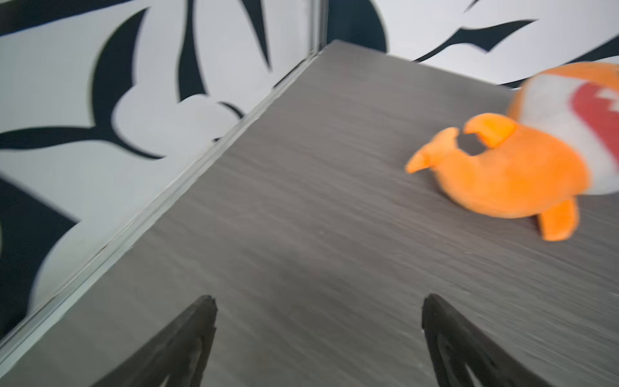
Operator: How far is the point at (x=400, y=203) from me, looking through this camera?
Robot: About 0.223 m
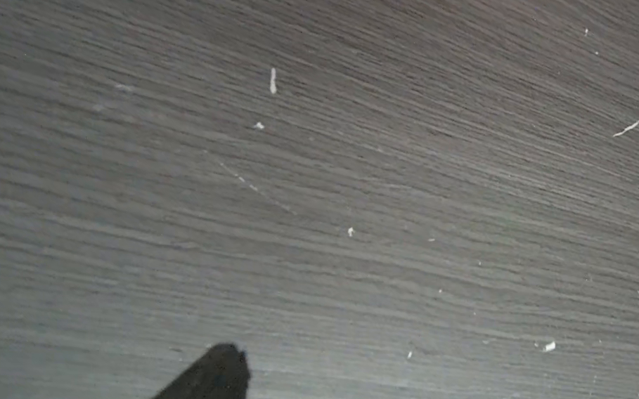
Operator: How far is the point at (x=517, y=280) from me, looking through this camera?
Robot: About 0.223 m
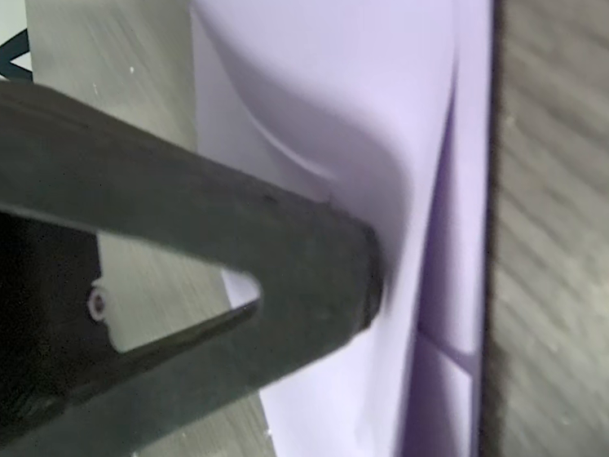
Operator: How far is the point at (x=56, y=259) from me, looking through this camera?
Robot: About 0.108 m
